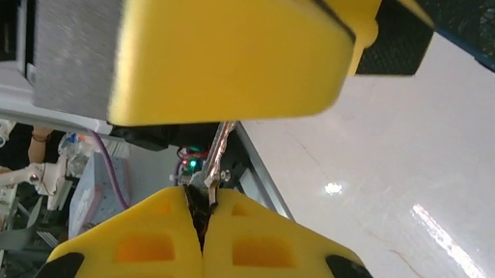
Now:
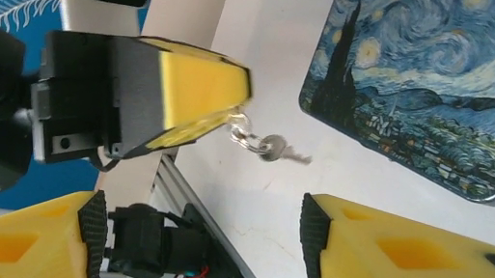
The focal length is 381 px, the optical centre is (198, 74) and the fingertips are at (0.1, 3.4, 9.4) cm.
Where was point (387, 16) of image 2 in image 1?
out of view
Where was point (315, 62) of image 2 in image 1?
out of view
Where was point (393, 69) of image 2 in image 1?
out of view
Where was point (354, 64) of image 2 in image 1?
out of view
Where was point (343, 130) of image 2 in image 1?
[451, 38]
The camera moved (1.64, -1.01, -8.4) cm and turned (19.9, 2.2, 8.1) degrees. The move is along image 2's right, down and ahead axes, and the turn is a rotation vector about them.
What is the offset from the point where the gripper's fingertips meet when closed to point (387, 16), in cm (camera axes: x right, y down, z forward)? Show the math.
Same point in image 1: out of view, so can't triangulate
Depth by eye ≈ 26.5 cm
Right of the camera ≈ 13.3 cm
Down from the camera ≈ -4.0 cm
From the fingertips = (right, down, depth) - fingertips = (13.3, -4.0, 26.5) - (0.1, 3.4, 9.4) = (13.2, -7.4, 17.1) cm
If I closed now, would that point be between the fingertips? no
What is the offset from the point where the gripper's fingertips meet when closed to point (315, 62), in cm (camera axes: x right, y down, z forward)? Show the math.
Same point in image 1: out of view, so can't triangulate
Depth by eye ≈ 32.7 cm
Right of the camera = (x - centre x) × depth / focal length = (315 - 198) × 32.7 / 381 = 10.0 cm
Down from the camera = (y - centre y) × depth / focal length = (62 - 74) × 32.7 / 381 = -1.0 cm
From the fingertips = (right, down, depth) - fingertips = (10.0, -1.0, 32.7) - (0.1, 3.4, 9.4) = (9.9, -4.4, 23.3) cm
If I closed now, would that point be between the fingertips? no
